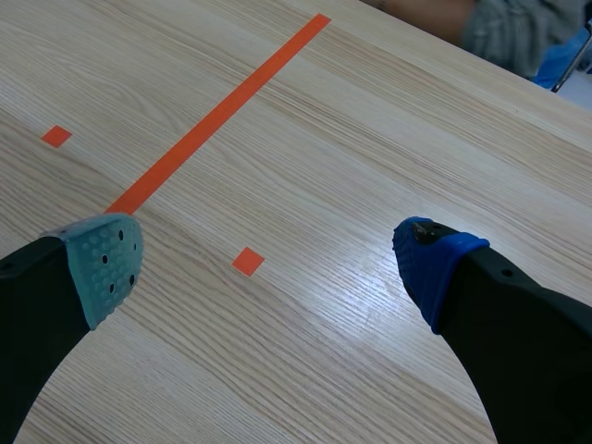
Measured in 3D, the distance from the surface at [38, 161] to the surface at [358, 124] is 31.0cm.
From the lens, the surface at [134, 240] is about 11.3cm away.
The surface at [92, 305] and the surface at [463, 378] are 27.8cm apart.
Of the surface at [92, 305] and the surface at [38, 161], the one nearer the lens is the surface at [92, 305].
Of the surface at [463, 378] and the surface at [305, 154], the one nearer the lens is the surface at [463, 378].
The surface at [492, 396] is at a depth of 8.0cm.
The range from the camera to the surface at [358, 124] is 39.0cm.
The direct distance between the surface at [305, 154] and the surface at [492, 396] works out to 30.4cm.
